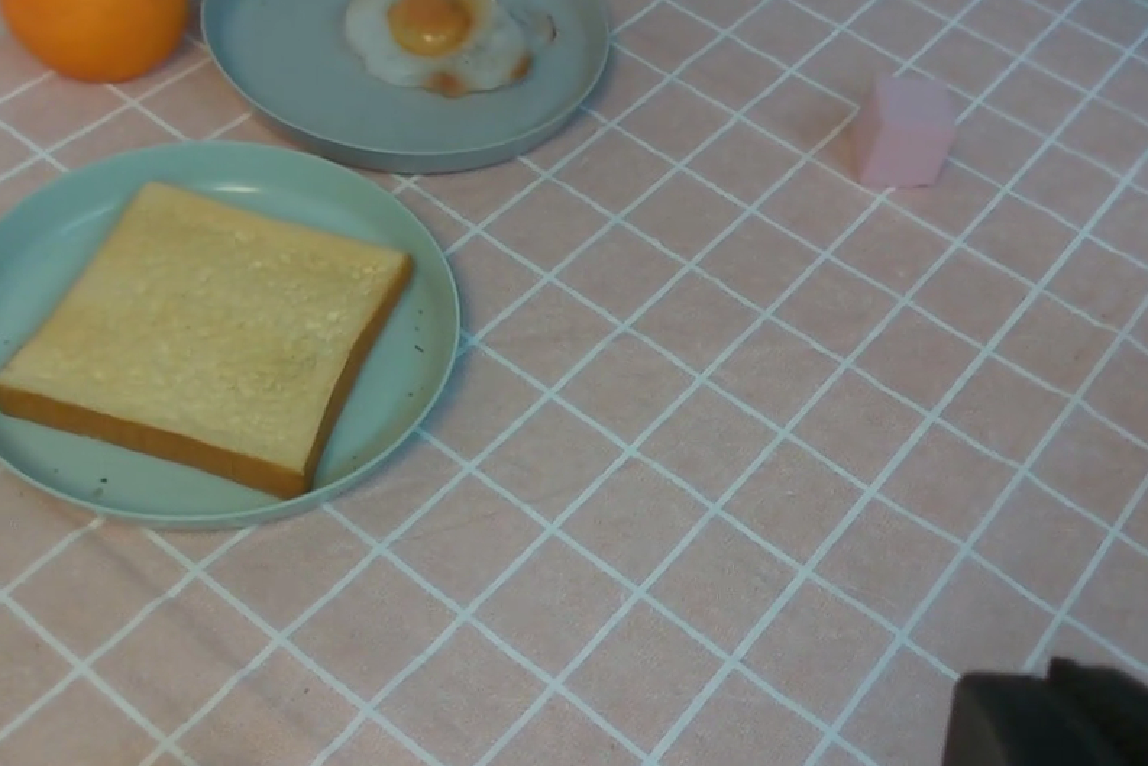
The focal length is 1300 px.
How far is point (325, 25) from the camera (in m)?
0.627
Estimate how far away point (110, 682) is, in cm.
42.4
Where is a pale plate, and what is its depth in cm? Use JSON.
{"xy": [378, 126], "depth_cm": 58.9}
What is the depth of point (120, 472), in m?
0.469
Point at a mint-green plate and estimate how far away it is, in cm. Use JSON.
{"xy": [25, 264], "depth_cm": 51.7}
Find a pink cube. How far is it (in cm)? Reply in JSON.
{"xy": [899, 131], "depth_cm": 57.5}
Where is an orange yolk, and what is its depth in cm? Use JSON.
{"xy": [430, 15], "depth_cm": 62.3}
